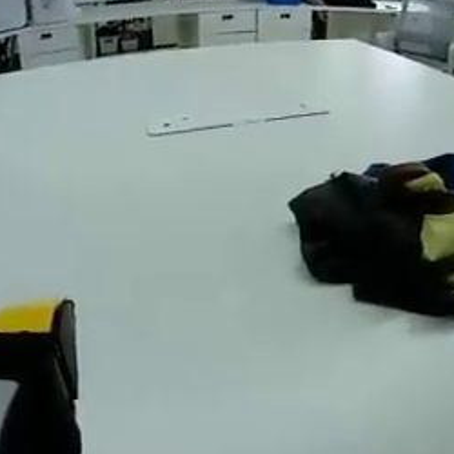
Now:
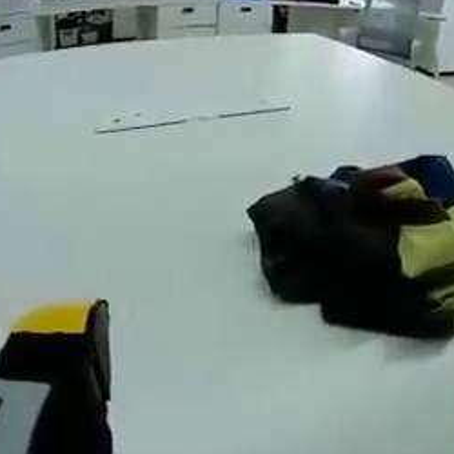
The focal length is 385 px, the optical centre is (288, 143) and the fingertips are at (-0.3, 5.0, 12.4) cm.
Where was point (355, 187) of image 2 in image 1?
[382, 181]
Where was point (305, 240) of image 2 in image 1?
[342, 228]
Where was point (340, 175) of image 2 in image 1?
[372, 171]
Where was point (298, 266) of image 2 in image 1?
[336, 250]
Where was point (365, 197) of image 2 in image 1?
[392, 189]
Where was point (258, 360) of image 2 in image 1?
[296, 333]
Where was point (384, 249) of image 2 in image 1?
[408, 236]
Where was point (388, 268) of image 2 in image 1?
[412, 252]
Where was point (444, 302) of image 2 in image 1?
out of view
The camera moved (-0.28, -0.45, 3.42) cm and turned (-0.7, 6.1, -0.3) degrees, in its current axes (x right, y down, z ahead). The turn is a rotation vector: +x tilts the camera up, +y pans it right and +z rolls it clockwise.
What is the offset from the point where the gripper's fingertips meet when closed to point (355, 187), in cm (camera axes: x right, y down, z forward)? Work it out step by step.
Match in image 1: (382, 181)
Lens distortion: too large to triangulate
Depth: about 26.2 cm
Right of the camera = (x - centre x) * depth / focal length = (355 - 288) * 26.2 / 385 = 4.6 cm
Down from the camera = (y - centre y) * depth / focal length = (187 - 143) * 26.2 / 385 = 3.0 cm
Offset = (right, down, depth) - fingertips = (4.6, 3.0, 26.2) - (-0.3, 5.0, 12.4) = (4.9, -2.0, 13.8) cm
Between the fingers? no
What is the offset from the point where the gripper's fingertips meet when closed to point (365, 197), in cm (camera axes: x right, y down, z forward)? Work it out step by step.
Match in image 1: (392, 189)
Lens distortion: too large to triangulate
Depth: about 25.5 cm
Right of the camera: about 5.3 cm
Down from the camera: about 3.6 cm
Offset = (right, down, depth) - fingertips = (5.3, 3.6, 25.5) - (-0.3, 5.0, 12.4) = (5.6, -1.4, 13.1) cm
Between the fingers? no
